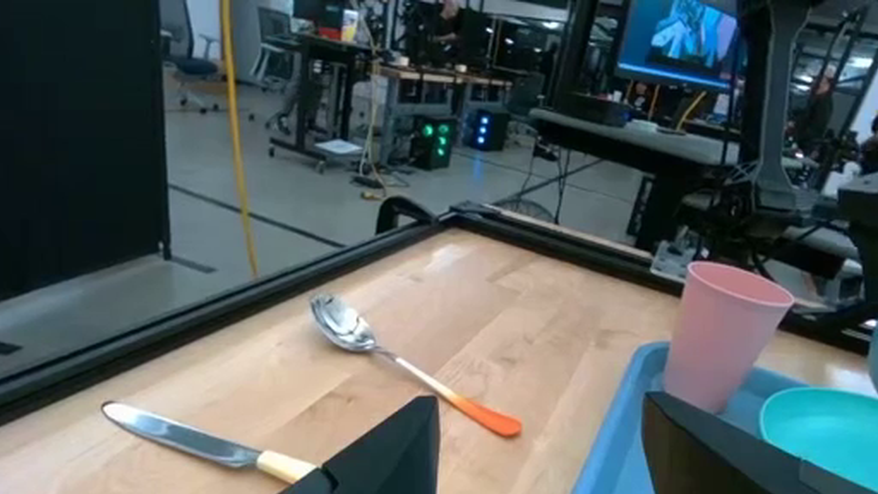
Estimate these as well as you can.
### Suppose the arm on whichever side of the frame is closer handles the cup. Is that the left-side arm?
no

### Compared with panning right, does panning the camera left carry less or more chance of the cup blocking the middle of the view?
less

